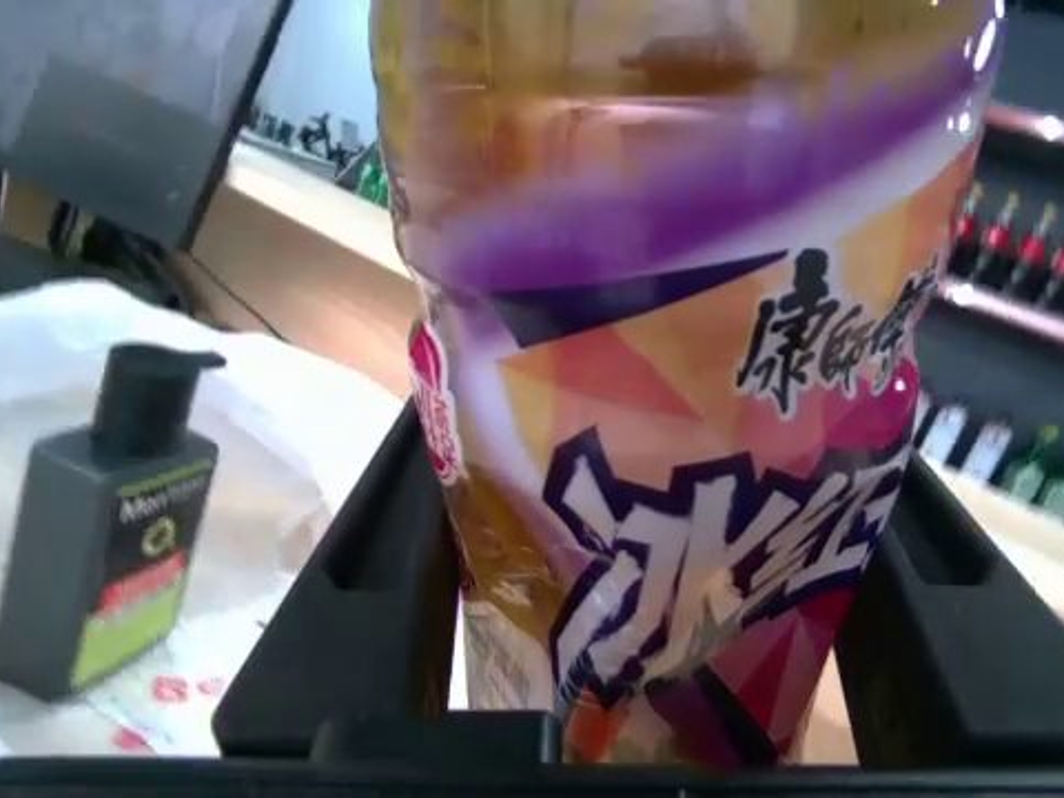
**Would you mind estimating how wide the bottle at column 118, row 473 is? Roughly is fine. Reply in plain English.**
About 65 millimeters.

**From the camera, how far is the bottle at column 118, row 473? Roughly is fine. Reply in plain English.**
Around 259 millimeters.

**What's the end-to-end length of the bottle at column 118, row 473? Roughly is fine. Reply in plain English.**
Around 140 millimeters, longest side.

